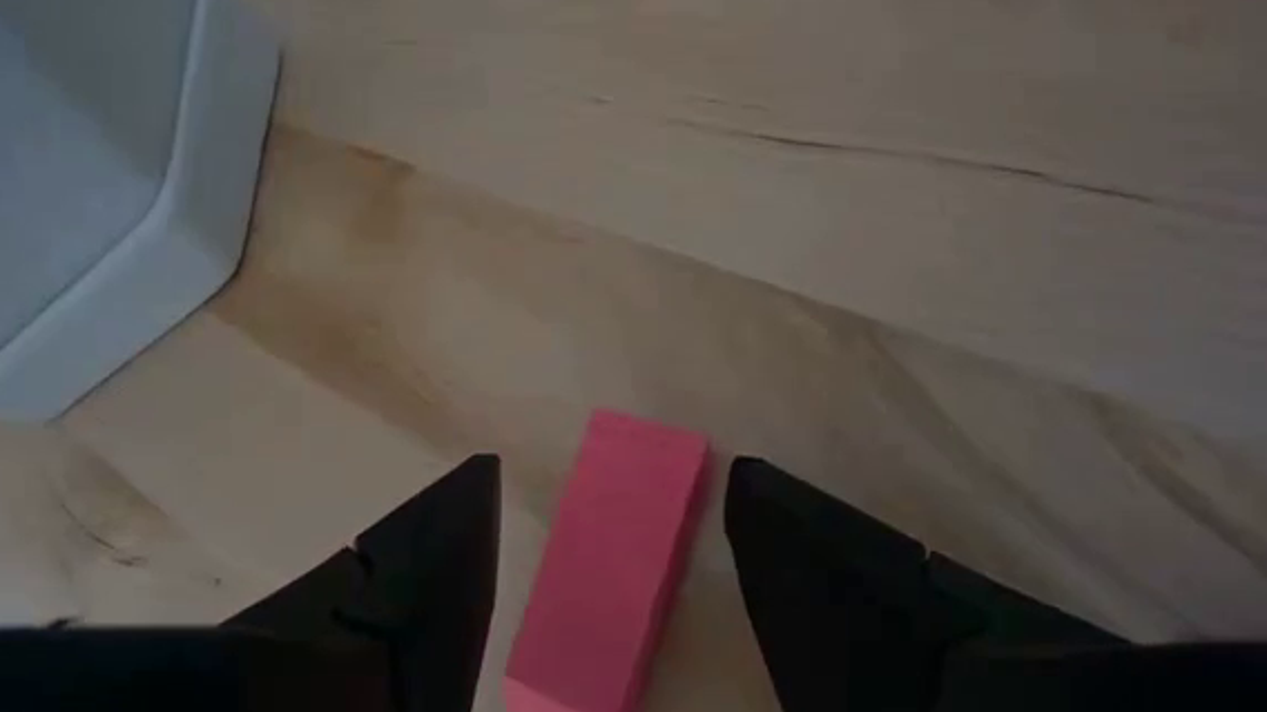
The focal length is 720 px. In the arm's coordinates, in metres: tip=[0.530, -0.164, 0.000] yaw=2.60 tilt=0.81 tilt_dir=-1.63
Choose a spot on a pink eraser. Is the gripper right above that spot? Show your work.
Pink eraser: pixel (612, 570)
Spot straight below the gripper: (631, 495)
Error right in the image ≈ -0.002 m
Error up in the image ≈ -0.012 m
Image right, in the arm's axes = (cos(yaw), sin(yaw)) = (cos(2.60), sin(2.60)) = (-0.857, 0.516)
Image up, in the arm's axes = (-sin(yaw), cos(yaw)) = (-0.516, -0.857)
Move = error right · image right + error up · image up = -0.002 · (-0.857, 0.516) + (-0.012) · (-0.516, -0.857) = (0.008, 0.009) m
New position = tip + move = (0.530, -0.164) + (0.008, 0.009) = (0.538, -0.155) m
Length of the move = √(0.008² + 0.009²) = 0.012 m
Lined up (within 0.02 m)? 0.012 < 0.02, so yes
